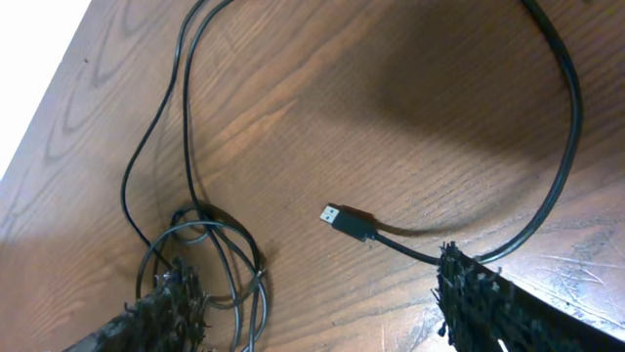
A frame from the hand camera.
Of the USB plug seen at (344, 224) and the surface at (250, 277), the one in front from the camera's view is the USB plug seen at (344, 224).
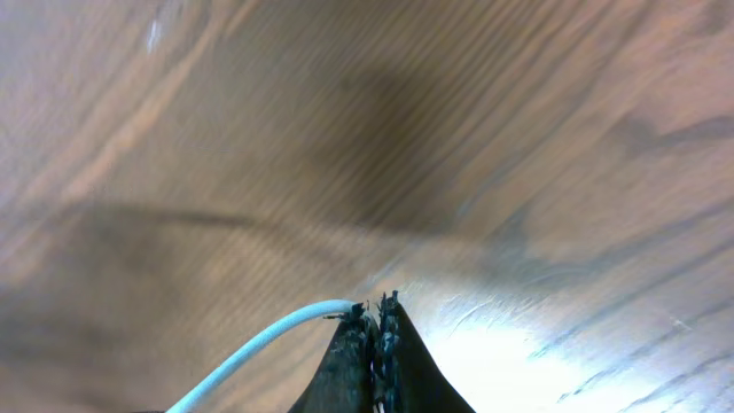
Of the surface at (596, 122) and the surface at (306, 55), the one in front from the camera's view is the surface at (596, 122).
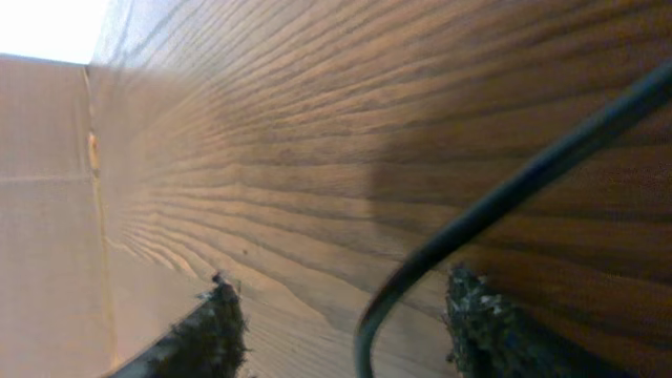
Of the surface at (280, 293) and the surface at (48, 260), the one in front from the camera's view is the surface at (280, 293).
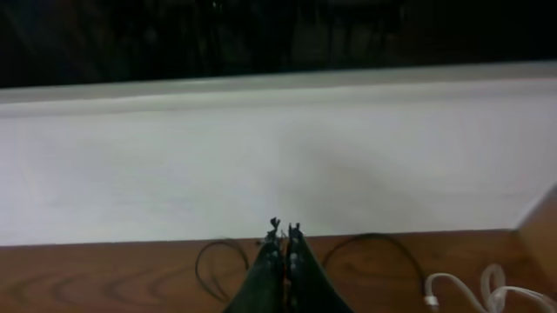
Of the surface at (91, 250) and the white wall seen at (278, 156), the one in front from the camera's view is the white wall seen at (278, 156).
